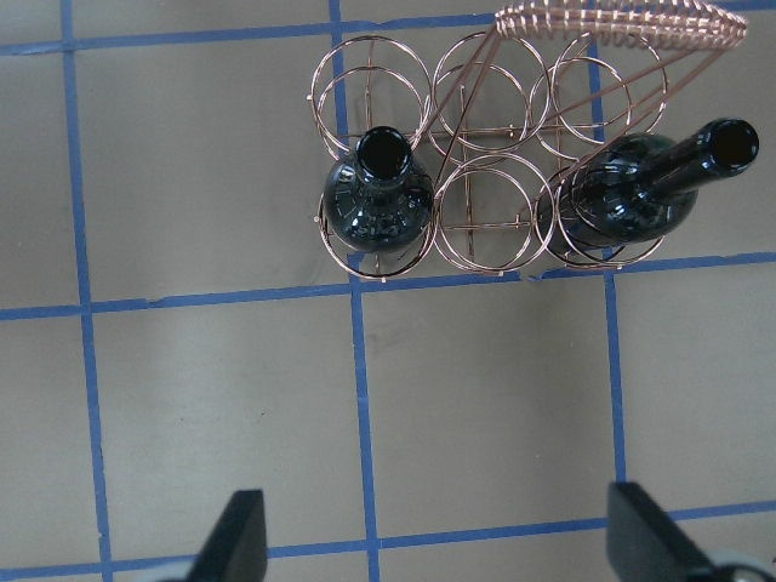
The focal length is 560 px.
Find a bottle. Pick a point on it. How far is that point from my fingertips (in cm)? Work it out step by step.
Where the fingertips would meet: at (433, 498), depth ≈ 16.0 cm
Bottle: at (378, 190), depth ≈ 27.3 cm
Ahead = object depth - fingertip depth = 27.3 - 16.0 = 11.3 cm
Right of the fingertips ≈ -1.9 cm
Down from the fingertips ≈ -10.7 cm
Straight-line distance = √(ahead² + right² + down²) = √(11.3² + (-1.9)² + (-10.7)²) = 15.7 cm
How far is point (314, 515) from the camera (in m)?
0.517
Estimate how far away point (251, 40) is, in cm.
50.9
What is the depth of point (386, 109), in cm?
51.5
